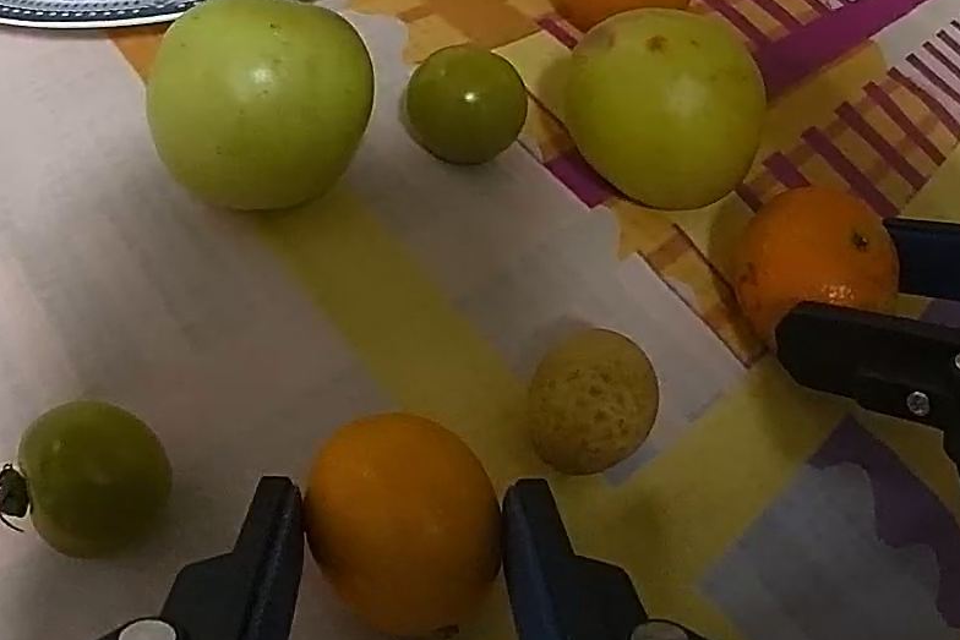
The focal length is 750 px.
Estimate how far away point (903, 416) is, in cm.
11.7
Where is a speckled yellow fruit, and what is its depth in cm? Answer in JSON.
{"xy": [592, 400], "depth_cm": 13.3}
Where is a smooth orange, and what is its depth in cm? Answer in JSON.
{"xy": [405, 545], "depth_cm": 10.8}
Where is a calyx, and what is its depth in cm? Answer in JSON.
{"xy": [12, 493], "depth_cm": 11.4}
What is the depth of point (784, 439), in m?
0.154
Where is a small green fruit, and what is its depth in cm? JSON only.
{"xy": [467, 104], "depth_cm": 17.1}
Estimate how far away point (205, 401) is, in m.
0.149
